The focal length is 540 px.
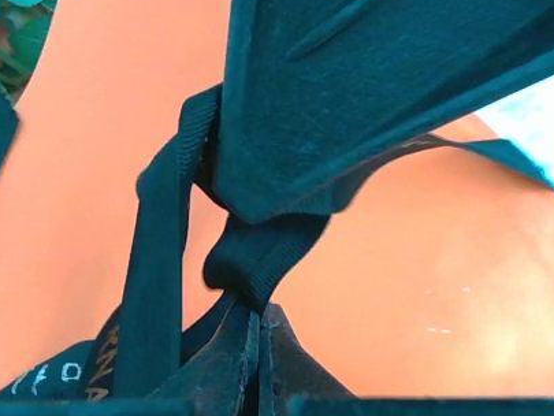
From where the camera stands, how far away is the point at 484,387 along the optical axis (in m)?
0.22

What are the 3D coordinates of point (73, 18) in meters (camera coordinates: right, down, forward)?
(-0.094, -0.087, 0.249)

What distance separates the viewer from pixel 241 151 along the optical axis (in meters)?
0.10

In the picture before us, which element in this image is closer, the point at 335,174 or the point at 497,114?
the point at 335,174

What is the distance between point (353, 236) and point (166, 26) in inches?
5.10

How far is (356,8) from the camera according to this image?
84 mm

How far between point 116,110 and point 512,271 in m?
0.19

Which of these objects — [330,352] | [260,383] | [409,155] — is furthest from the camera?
[409,155]

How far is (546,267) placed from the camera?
9.23 inches

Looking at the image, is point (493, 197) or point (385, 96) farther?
point (493, 197)

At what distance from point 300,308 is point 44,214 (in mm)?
117

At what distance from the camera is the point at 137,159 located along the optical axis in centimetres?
22.6

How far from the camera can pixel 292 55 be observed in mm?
90

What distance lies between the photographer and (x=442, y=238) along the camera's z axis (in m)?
0.24

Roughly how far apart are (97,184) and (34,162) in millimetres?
29

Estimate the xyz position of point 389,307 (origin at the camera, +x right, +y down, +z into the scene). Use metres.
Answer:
(0.049, 0.044, 0.237)

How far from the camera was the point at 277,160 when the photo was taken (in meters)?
0.10
